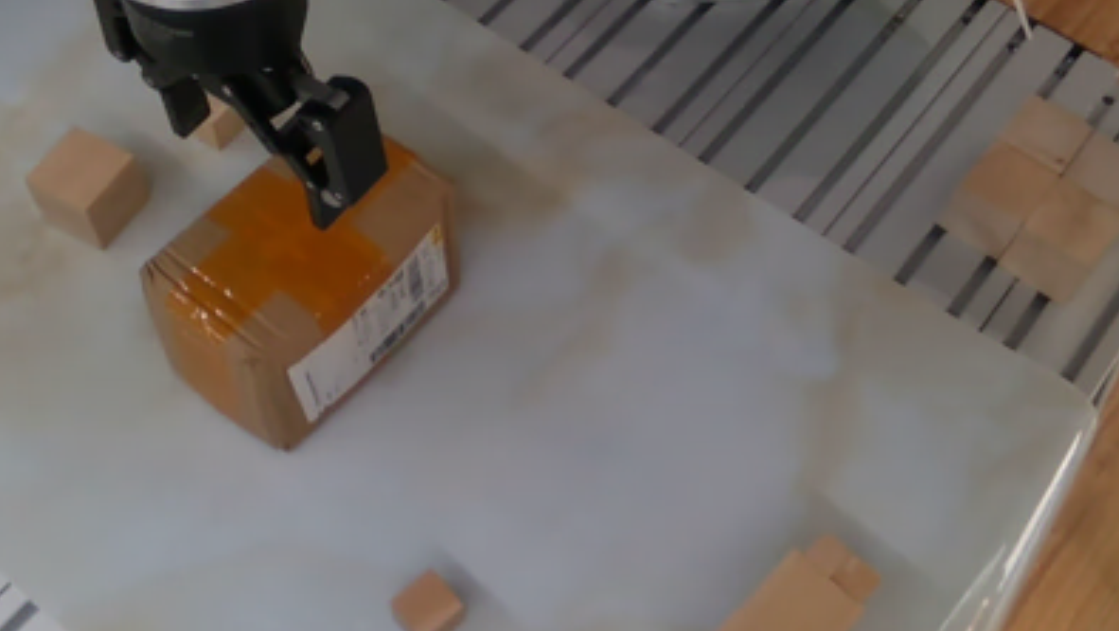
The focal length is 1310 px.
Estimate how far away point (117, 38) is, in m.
0.610
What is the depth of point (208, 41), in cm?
51.4
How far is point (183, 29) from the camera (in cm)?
50.8
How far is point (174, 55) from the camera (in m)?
0.524
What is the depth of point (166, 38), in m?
0.516
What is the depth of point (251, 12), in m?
0.509
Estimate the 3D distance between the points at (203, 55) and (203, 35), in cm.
1.1
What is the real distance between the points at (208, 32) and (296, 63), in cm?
5.3
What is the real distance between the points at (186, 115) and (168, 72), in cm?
6.1
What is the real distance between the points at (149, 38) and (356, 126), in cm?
9.2
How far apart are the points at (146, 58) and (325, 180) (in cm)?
11.2
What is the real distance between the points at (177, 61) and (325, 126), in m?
0.064
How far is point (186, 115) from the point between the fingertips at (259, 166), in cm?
4.5
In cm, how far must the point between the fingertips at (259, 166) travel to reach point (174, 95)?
5.3
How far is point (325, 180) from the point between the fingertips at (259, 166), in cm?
7.3
